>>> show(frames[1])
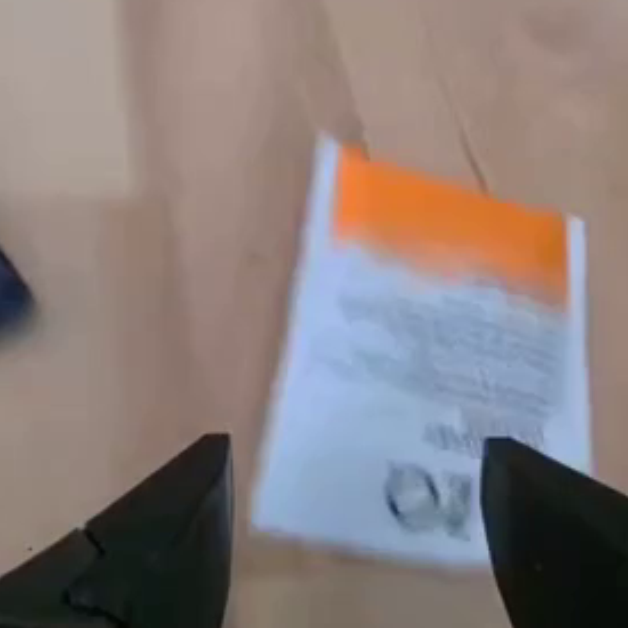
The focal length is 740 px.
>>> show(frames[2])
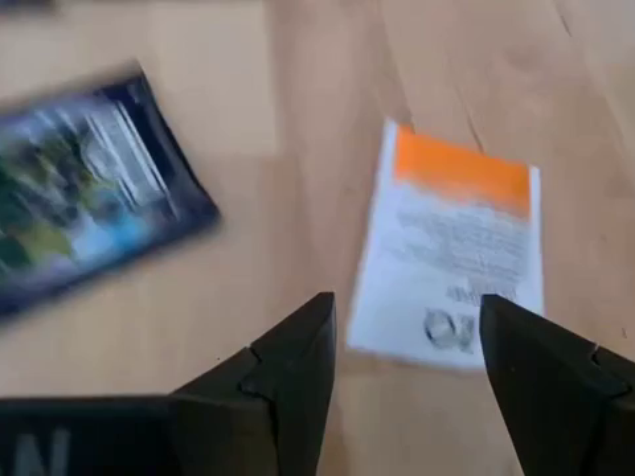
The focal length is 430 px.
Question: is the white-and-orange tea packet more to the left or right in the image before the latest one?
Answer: right

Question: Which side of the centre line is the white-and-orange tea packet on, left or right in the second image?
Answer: right

